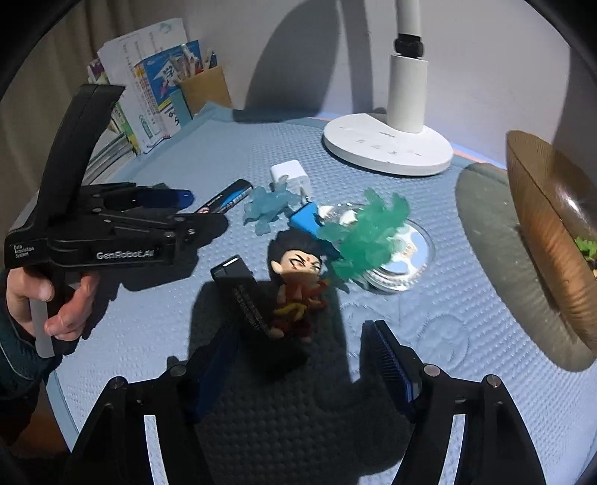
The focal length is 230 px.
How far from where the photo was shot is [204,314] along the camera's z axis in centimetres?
13.9

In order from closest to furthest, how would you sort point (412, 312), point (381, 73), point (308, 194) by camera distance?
point (412, 312), point (308, 194), point (381, 73)

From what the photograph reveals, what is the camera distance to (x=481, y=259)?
134 mm

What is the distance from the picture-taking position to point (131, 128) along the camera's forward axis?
1.048 ft

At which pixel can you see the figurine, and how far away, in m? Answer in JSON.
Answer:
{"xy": [298, 284], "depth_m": 0.120}

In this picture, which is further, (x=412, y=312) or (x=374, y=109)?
(x=374, y=109)

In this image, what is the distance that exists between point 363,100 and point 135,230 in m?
0.36

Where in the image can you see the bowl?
[552, 231]

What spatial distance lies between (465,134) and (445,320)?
11.36 inches

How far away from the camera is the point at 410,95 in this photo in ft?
0.61

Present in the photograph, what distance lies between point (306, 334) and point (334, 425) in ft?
0.17

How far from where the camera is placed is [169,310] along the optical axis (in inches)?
5.63

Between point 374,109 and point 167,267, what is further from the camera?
point 374,109

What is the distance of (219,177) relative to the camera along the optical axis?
9.00 inches

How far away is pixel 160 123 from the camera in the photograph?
0.36 m

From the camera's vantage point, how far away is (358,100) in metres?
0.29

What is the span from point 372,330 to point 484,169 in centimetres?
24.9

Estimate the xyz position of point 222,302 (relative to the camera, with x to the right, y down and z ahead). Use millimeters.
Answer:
(-51, 25, 142)

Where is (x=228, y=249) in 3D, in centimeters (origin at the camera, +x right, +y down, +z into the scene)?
(-5.4, -1.1, 16.8)
